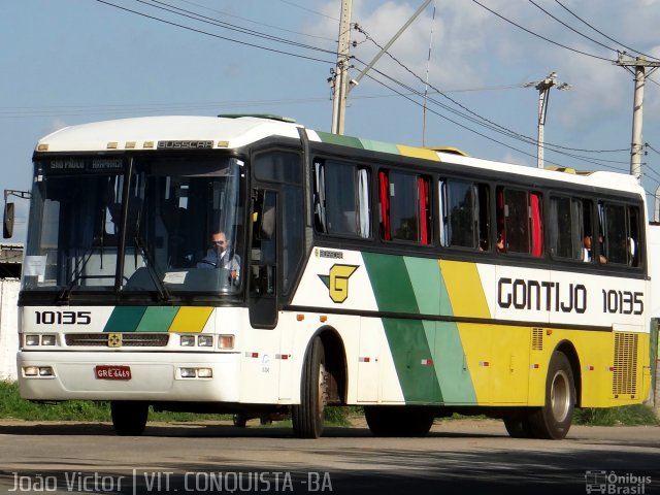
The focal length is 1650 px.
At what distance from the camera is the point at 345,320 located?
18594 mm

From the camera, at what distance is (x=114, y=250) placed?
1731 centimetres

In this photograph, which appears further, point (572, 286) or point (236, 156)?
point (572, 286)

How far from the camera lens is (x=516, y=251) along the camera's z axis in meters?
21.7

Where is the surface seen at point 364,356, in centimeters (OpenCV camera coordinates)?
(39, 124, 1889)

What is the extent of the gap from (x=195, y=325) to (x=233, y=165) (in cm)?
174

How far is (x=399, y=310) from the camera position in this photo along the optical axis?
64.2 feet

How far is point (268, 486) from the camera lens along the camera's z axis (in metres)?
11.4

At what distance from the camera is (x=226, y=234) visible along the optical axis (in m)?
17.2

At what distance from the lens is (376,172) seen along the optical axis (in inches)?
768

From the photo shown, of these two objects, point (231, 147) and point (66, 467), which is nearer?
point (66, 467)

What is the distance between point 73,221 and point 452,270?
519 cm

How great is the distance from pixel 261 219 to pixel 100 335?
81.6 inches

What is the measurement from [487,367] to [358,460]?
6862 mm

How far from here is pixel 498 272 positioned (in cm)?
2131

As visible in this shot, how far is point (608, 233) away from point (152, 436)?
8.22m

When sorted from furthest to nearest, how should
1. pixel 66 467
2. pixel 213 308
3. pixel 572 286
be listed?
pixel 572 286
pixel 213 308
pixel 66 467

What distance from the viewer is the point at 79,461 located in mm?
13328

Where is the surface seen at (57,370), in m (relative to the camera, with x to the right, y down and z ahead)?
(-2.85, 1.29, 17.30)

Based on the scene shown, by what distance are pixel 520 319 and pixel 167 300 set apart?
6.29 meters

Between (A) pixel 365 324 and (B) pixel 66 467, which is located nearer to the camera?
(B) pixel 66 467

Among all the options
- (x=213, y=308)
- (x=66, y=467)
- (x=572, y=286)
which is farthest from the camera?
(x=572, y=286)

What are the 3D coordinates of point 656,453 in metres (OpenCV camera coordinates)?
(3.54, 2.23, 17.92)
